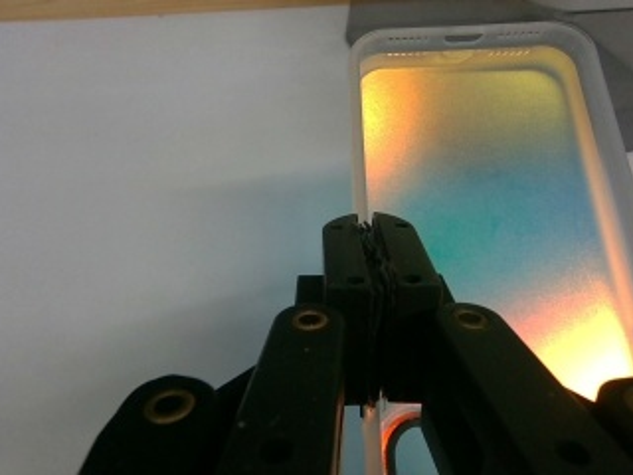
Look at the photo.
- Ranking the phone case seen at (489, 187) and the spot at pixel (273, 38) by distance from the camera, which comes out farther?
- The spot at pixel (273, 38)
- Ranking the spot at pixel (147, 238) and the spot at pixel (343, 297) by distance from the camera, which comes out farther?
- The spot at pixel (147, 238)
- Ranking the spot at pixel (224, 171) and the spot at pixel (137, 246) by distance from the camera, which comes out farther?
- The spot at pixel (224, 171)
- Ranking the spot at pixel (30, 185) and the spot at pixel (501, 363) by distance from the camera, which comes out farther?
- The spot at pixel (30, 185)
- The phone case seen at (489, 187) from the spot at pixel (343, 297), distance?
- 5.0 centimeters
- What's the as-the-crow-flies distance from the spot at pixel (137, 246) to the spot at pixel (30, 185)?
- 6.5 centimeters
